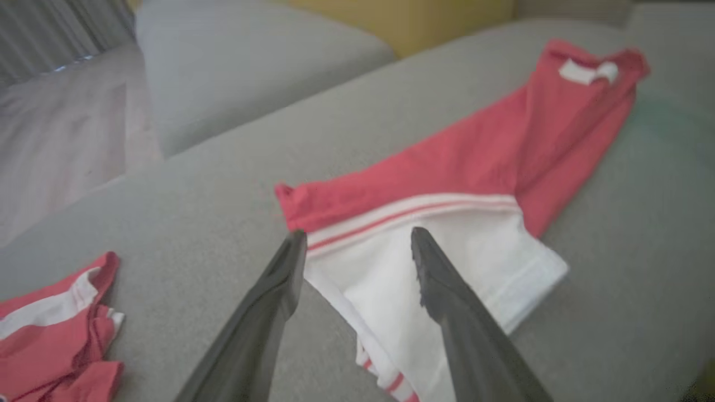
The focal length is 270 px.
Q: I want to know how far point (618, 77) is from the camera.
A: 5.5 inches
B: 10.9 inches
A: B
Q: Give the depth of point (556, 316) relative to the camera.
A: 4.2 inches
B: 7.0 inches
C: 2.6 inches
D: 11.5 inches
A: B
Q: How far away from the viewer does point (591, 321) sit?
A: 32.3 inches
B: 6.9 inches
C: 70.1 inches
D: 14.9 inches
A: B
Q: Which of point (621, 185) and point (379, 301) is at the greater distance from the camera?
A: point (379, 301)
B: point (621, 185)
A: B
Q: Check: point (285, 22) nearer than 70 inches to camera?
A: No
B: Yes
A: B
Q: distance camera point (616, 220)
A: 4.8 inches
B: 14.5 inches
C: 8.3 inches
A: C
